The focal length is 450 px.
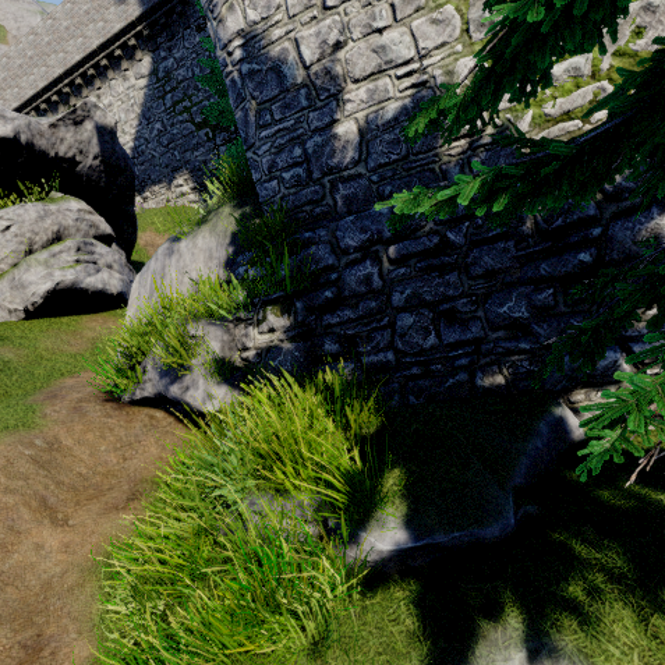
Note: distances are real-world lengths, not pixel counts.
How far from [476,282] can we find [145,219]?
66.1 feet

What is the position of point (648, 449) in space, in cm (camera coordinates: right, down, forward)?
(316, 119, 437)

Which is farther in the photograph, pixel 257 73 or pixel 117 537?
pixel 257 73

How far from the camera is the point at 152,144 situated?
2338cm

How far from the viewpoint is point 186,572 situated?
411cm

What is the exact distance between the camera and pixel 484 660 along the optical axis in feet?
9.39

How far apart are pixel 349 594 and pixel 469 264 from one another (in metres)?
3.82

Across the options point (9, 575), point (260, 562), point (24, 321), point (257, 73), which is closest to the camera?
point (260, 562)

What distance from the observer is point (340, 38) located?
238 inches

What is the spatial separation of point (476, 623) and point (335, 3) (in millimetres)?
6908

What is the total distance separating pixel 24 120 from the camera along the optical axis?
1229cm

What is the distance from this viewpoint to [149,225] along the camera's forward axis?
70.8 ft

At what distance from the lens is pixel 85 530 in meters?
5.10

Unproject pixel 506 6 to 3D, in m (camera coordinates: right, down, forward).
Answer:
(0.92, -1.71, 2.55)

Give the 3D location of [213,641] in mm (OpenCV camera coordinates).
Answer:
(-954, 2502, 3357)

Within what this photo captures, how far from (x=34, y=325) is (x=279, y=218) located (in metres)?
7.61

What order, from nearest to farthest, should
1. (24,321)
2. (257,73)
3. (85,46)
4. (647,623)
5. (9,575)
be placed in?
(647,623), (9,575), (257,73), (24,321), (85,46)

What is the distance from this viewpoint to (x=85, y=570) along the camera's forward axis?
4601 mm

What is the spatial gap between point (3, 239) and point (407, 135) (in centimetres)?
1143

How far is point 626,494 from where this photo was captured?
379 cm

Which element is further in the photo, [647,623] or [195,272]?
[195,272]

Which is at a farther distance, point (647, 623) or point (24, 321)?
point (24, 321)

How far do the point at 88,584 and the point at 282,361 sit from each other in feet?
11.0
